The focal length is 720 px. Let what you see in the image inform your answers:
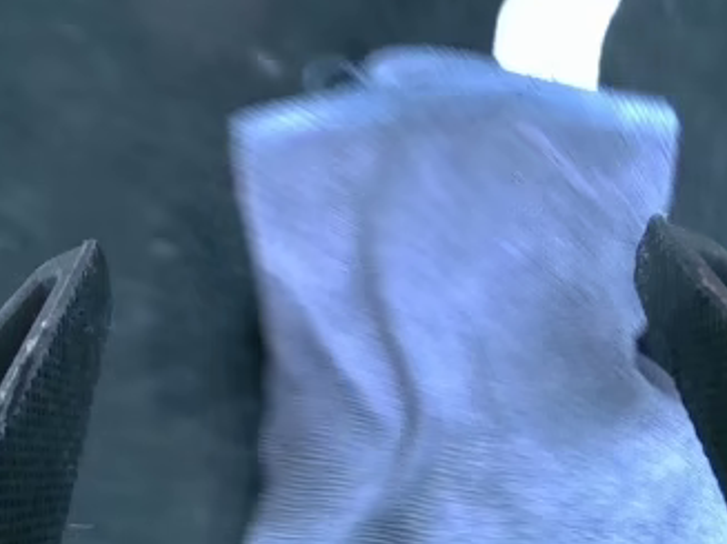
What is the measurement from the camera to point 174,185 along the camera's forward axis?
0.168 m

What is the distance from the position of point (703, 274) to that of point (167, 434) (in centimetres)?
11.7

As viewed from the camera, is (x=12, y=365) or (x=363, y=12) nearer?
(x=12, y=365)

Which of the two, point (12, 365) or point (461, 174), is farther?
point (461, 174)

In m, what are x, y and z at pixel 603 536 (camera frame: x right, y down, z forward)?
(0.046, 0.051, 0.142)

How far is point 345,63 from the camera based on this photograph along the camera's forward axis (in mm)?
176

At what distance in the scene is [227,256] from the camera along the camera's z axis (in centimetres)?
16.9

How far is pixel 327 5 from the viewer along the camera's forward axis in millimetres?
176

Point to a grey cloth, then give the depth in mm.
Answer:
(461,394), 147 mm

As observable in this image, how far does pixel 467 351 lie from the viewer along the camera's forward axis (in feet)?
0.482

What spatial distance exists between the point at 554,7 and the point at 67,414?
0.152 m

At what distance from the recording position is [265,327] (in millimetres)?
168

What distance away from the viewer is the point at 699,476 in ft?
0.480

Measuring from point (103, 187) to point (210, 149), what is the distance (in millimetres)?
27

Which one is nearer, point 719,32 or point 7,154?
point 7,154

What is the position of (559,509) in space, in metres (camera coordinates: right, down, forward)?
(0.038, 0.047, 0.142)

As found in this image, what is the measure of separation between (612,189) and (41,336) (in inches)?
4.54

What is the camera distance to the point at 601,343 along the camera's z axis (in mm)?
146
